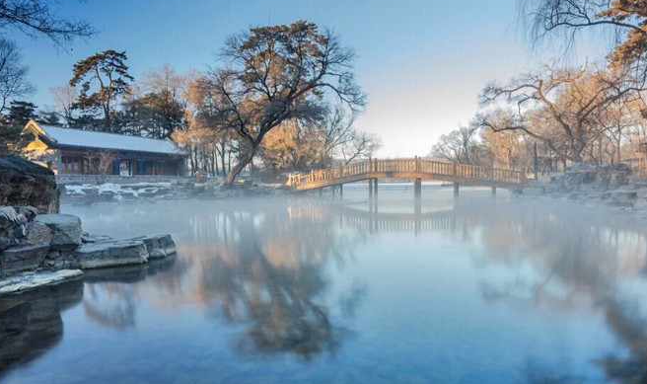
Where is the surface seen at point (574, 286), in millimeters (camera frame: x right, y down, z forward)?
(3384, 1276, 5198)

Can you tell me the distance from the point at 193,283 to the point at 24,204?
410 centimetres

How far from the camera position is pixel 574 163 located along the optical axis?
22724 mm

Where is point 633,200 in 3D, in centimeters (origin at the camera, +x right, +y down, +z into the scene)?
(1179, 34, 1462)

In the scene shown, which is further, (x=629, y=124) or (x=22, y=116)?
(x=22, y=116)

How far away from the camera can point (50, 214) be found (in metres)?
7.09

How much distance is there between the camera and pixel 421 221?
13.2 meters

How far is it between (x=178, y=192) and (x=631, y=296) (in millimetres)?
23955

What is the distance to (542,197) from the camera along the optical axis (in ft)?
73.6

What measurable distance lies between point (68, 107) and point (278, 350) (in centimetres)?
4728

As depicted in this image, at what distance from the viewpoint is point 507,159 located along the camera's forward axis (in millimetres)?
41544

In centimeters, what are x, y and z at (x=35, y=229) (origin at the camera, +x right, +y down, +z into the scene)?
(-470, 61, 627)

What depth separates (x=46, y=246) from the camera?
6.24 metres

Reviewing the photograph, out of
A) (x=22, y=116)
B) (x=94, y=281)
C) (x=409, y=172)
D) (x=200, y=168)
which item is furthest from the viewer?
(x=200, y=168)

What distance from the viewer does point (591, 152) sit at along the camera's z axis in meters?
23.7

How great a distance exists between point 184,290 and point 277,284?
1287 mm

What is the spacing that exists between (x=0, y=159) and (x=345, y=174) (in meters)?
17.9

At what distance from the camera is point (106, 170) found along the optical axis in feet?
92.4

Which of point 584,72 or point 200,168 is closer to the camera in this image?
point 584,72

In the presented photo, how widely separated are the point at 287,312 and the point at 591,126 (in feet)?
80.6

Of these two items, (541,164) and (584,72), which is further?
(541,164)

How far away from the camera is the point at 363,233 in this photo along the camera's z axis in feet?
35.0

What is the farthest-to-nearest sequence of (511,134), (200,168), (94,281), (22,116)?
(200,168) → (511,134) → (22,116) → (94,281)
